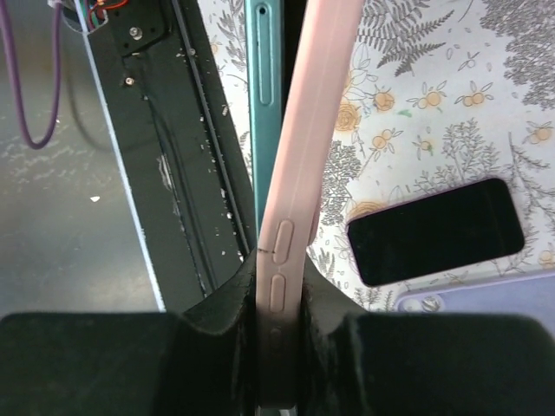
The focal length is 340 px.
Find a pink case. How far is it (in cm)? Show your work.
Pixel: (307, 130)
Edge pixels: (268, 195), (320, 204)
Size in pixels = sqrt((320 - 268)^2 + (204 - 195)^2) = 53 px
Real size: about 1.3 cm
Distance from the camera = focal length * real size / size in pixels = 340 * 1.3 / 53 = 8.3 cm
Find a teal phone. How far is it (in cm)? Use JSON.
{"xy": [262, 104], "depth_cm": 10.0}
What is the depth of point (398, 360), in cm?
3.1
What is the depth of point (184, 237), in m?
0.40
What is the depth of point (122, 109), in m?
0.41
